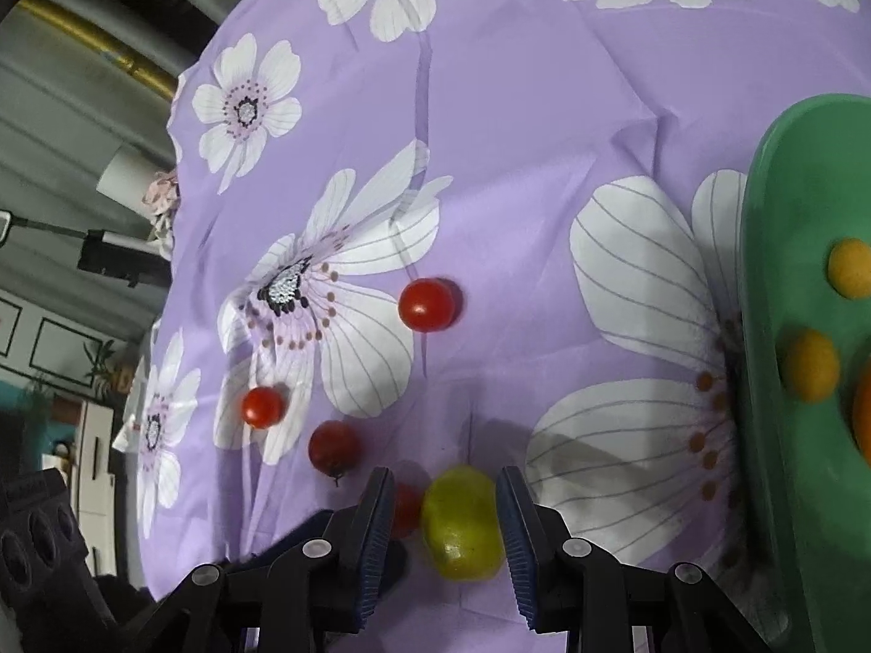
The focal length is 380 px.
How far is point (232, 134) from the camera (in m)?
0.441
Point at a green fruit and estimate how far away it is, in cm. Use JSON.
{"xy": [459, 520], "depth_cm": 12.2}
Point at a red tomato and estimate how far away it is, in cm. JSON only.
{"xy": [428, 308], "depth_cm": 17.7}
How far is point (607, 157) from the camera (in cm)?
13.2
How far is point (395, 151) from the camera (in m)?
0.256
